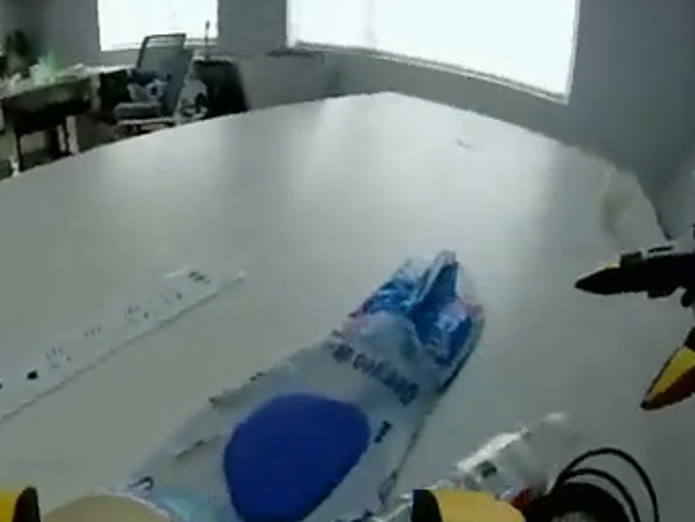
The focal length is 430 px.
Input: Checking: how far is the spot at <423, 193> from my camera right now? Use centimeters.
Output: approximately 63.7 cm
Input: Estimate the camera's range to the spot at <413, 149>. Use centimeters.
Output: approximately 82.2 cm
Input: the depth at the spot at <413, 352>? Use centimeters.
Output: approximately 33.8 cm
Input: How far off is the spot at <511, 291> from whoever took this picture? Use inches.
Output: approximately 17.6 in
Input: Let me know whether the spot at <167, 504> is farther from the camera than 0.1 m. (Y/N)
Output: Y
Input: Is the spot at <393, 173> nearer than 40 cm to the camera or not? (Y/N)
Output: N
